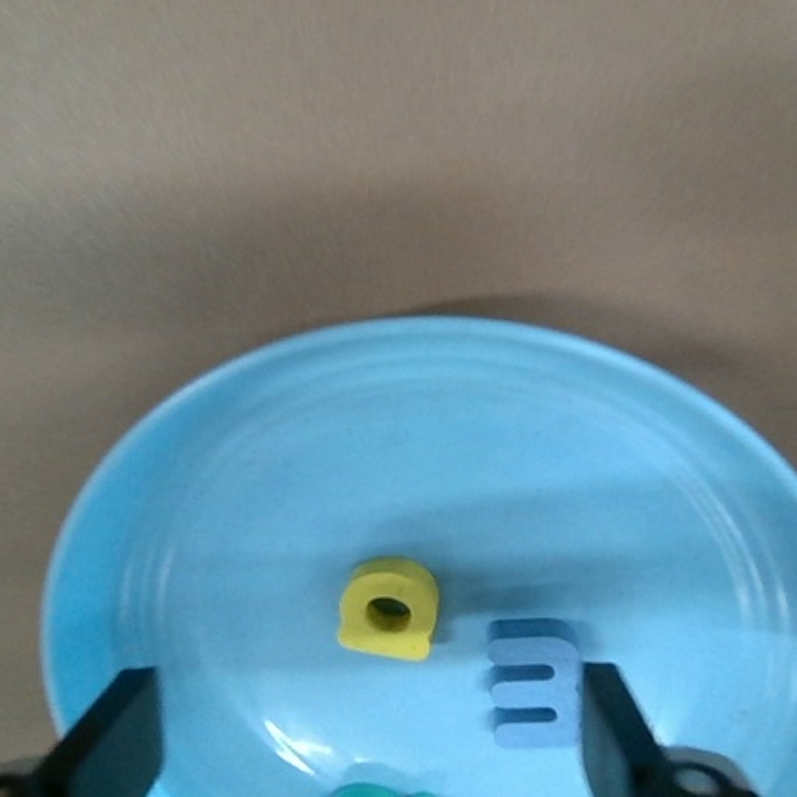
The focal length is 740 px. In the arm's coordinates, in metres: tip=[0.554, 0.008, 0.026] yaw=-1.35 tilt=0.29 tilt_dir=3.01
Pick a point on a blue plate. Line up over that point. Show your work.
Blue plate: pixel (559, 479)
Spot straight below the gripper: (388, 615)
Error right in the picture ≈ 0.041 m
Error up in the picture ≈ 0.037 m
Picture right, in the arm's axes = (cos(yaw), sin(yaw)) = (cos(-1.35), sin(-1.35)) = (0.219, -0.976)
Picture up, in the arm's axes = (-sin(yaw), cos(yaw)) = (0.976, 0.219)
Move = error right × picture right + error up × picture up = 0.041 × (0.219, -0.976) + 0.037 × (0.976, 0.219) = (0.045, -0.032) m
Target = tip + move = (0.554, 0.008) + (0.045, -0.032) = (0.599, -0.024) m
Length of the move = √(0.045² + (-0.032)²) = 0.055 m
Already lined up (within 0.02 m)? 0.055 ≥ 0.02, so no
